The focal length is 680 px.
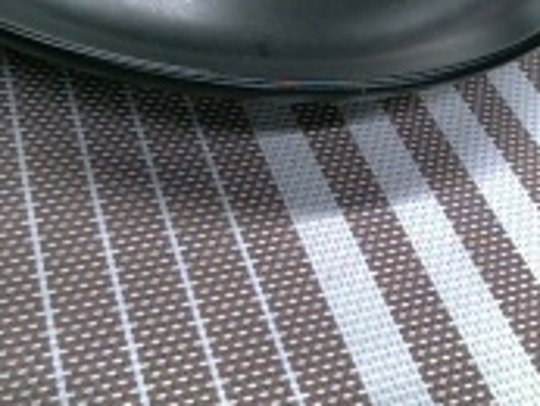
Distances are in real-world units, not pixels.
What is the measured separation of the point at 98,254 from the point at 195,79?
0.124 ft

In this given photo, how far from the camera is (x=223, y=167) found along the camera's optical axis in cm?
14.5

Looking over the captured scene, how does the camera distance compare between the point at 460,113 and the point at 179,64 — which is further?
the point at 460,113

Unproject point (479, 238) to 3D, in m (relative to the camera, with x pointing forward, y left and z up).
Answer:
(0.147, -0.044, -0.008)

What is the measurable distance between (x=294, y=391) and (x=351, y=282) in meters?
0.026

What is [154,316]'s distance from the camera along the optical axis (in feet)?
0.399

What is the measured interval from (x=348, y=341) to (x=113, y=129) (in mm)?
67

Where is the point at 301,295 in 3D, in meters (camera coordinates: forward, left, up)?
(0.130, -0.006, -0.017)

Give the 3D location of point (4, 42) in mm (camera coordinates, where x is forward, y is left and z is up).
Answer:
(122, 49, 30)

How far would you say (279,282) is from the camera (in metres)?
0.131

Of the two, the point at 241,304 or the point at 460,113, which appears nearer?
the point at 241,304

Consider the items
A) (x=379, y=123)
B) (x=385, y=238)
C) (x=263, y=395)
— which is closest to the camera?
(x=263, y=395)

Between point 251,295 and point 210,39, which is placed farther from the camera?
point 210,39

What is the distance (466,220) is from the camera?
0.490 feet

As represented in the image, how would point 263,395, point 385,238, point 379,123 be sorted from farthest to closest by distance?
1. point 379,123
2. point 385,238
3. point 263,395

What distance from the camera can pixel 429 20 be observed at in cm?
17.7

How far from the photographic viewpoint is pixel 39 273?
122 millimetres

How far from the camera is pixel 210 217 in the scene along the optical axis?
137 mm

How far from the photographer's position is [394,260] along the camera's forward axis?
13.9cm

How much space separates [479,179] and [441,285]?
0.032m

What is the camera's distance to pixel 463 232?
0.483 feet

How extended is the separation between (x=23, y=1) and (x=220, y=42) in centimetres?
4.7

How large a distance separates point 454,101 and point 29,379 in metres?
0.119
